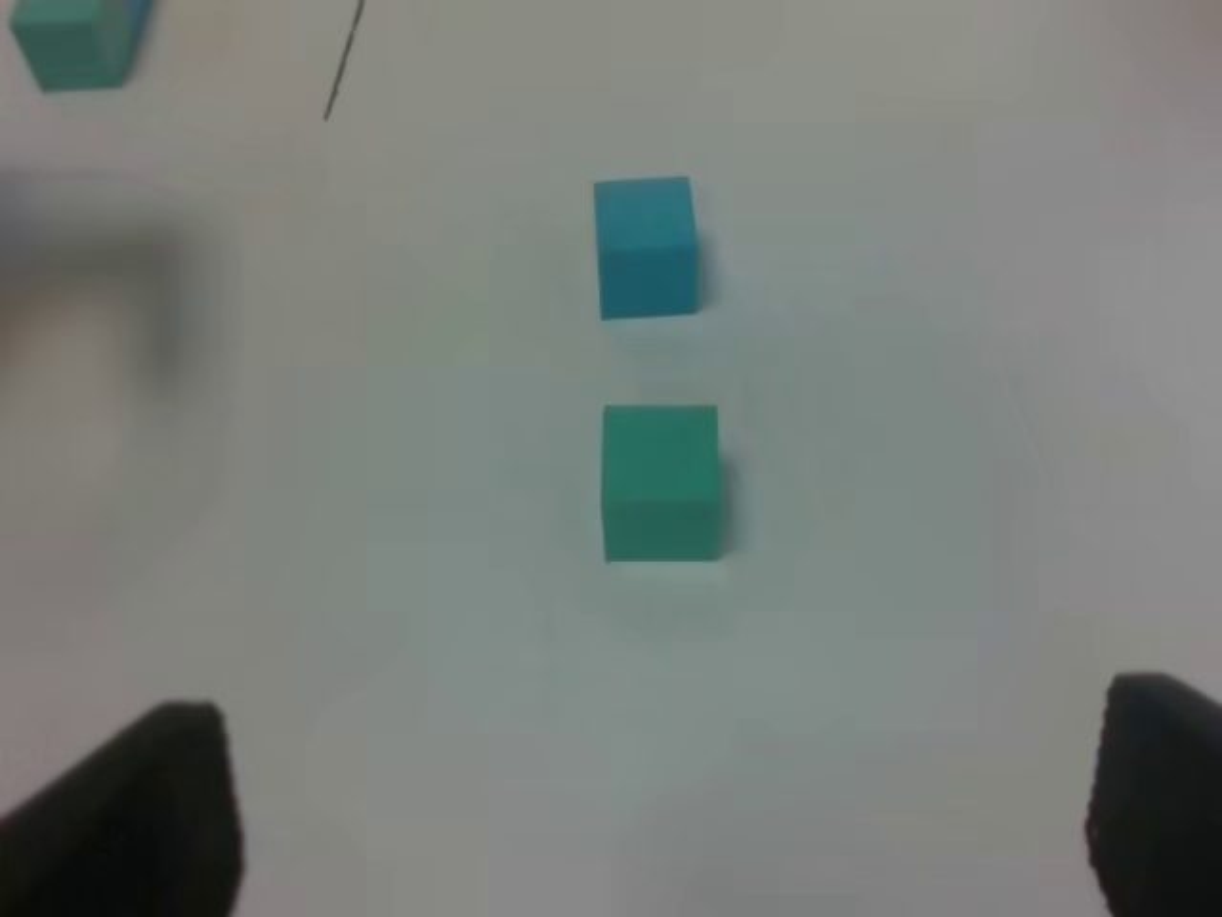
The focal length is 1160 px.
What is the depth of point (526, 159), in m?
0.552
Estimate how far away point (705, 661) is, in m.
0.388
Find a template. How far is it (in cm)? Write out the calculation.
Location: (77, 42)
Edges: (20, 45), (140, 45)
Size in pixels = 140 - 20 = 120 px
Physical size: about 5.8 cm
Distance from the camera = focal length * physical size / size in pixels = 1160 * 5.8 / 120 = 56.1 cm
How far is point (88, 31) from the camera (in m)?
0.568
